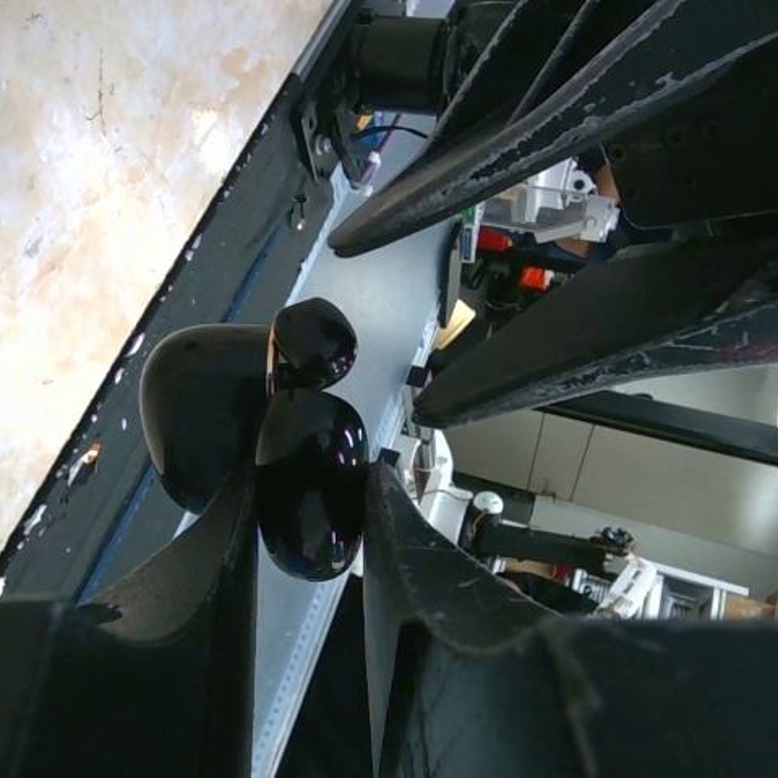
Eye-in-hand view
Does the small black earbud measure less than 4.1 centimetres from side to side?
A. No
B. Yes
B
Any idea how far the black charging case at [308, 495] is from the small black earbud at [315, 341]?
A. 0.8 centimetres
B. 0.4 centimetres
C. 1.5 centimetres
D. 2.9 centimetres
D
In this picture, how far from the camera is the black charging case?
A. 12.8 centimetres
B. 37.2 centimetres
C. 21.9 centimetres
A
